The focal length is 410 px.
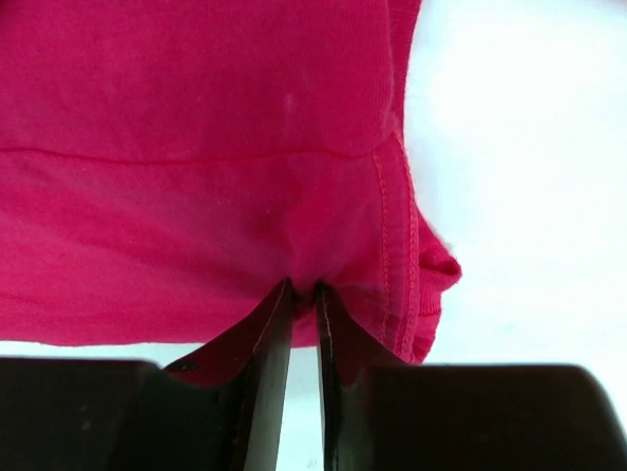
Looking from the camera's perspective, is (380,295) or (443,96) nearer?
(443,96)

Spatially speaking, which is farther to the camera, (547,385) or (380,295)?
(380,295)

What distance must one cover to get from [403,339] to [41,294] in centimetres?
13.5

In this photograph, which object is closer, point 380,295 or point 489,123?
point 489,123

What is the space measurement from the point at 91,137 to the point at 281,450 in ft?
0.640

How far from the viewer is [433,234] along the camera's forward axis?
0.435 feet

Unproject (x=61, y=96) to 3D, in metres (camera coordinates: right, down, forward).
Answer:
(-0.068, -0.037, 0.113)

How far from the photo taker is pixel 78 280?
0.150 metres

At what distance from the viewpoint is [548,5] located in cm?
9.2

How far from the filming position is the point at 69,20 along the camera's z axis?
0.101m

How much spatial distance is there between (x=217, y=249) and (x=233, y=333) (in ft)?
0.153

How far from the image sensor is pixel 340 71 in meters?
0.105

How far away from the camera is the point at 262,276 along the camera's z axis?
14.4 cm

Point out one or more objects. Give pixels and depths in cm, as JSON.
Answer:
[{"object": "hem", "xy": [396, 261], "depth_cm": 13.1}]

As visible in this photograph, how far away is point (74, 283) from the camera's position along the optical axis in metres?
0.151

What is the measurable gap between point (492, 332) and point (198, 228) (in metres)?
0.120

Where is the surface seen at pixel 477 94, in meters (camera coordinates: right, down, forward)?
(0.042, -0.036, 0.105)

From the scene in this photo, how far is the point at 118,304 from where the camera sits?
6.15 inches
